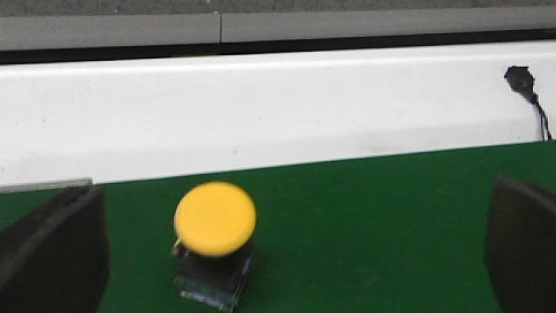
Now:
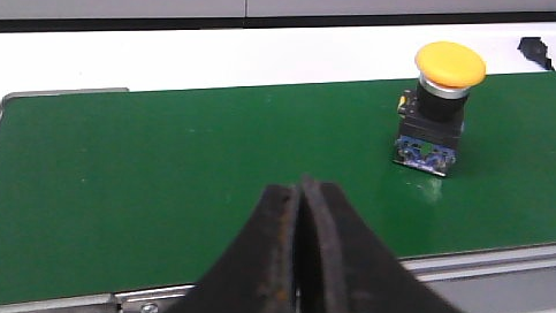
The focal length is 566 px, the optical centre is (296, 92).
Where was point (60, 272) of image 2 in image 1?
out of view
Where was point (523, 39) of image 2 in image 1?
[510, 68]
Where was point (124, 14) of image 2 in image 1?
[89, 47]
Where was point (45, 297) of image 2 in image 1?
out of view
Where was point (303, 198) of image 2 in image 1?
on the gripper
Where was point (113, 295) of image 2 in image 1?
out of view
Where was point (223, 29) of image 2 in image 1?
[197, 59]
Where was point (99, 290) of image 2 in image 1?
out of view
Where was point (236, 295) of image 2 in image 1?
on the gripper
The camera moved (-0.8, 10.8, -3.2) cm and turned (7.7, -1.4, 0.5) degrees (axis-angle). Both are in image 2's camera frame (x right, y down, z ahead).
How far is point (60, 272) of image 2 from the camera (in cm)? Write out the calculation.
Same point in image 1: out of view, so can't triangulate
Depth ≈ 27.8 cm
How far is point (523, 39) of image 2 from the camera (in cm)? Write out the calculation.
Same point in image 1: (510, 68)
Lens distortion: small
Corrected for the turn = (510, 68) rotated by (-7.7, 1.4, -0.5) degrees = (527, 142)
Shift in y = 142 − 39 = 103 px
Pixels from centre = 142 − 92 = 50 px
Depth = (focal length × move down − pixels from centre × move ahead) / shift = (566 × 10.8 − 50 × (-3.2)) / 103 = (6112.8 − (-160)) / 103 = 6272.8 / 103 = 60.9 cm
